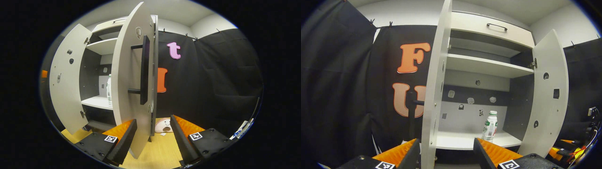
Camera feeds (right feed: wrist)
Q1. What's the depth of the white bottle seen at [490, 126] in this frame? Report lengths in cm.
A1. 45.3 centimeters

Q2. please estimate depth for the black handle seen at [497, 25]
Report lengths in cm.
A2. 48.0 centimeters

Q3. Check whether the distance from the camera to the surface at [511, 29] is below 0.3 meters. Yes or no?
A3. no

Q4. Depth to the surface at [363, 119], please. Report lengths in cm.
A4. 71.2 centimeters

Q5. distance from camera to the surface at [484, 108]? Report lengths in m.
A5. 0.723 meters

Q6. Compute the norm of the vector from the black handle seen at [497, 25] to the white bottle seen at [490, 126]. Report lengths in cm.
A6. 58.6 centimeters

